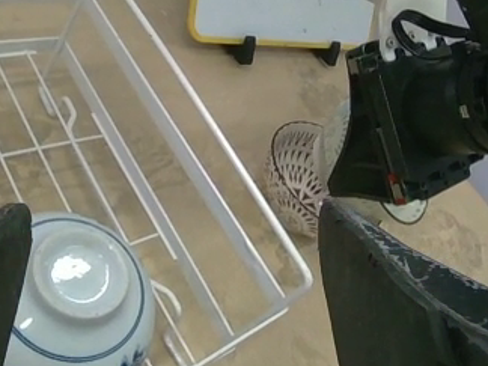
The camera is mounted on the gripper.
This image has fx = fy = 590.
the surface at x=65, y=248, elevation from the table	98mm
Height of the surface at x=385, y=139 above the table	175mm
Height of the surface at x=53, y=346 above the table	89mm
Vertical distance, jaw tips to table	240mm
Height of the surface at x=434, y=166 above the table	177mm
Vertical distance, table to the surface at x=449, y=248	0mm
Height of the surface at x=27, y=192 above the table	0mm
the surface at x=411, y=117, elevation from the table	194mm
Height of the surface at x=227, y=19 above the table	44mm
